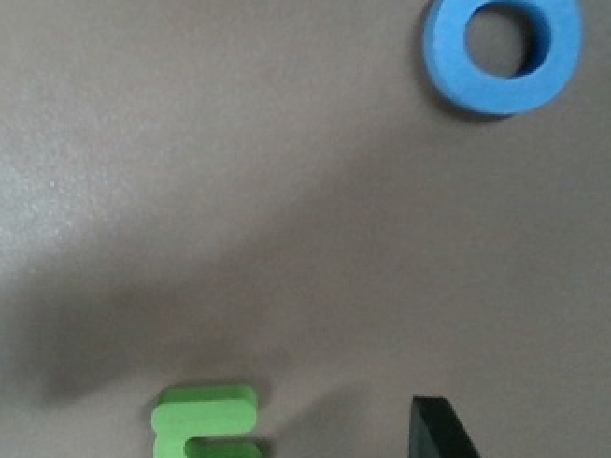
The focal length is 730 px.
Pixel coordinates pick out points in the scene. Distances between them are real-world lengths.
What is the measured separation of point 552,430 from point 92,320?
11.3 cm

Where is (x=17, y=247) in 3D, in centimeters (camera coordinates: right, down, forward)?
(-6.6, 0.4, 16.3)

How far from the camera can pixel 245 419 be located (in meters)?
0.169

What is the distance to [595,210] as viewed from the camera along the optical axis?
17.4 centimetres

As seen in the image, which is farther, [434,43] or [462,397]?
[462,397]

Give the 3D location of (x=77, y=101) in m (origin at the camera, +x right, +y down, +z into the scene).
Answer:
(-0.051, -0.029, 0.158)

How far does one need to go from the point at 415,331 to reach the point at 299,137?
5.4 cm

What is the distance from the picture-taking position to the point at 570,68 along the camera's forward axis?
159mm

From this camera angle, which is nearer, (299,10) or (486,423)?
(299,10)

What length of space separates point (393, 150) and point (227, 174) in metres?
0.038

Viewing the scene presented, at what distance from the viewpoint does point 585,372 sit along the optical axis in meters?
0.182

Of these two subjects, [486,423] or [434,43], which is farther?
[486,423]

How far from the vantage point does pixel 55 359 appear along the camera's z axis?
17.0 cm

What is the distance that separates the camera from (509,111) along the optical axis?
160mm

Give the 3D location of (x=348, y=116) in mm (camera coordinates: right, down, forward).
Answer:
(10, -26, 164)

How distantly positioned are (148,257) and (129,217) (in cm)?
1.0

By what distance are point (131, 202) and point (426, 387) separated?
8.2cm

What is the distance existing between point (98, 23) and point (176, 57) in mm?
19

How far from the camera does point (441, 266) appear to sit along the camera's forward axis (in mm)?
174

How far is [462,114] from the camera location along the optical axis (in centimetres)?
16.7

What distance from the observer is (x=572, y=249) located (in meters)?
0.176
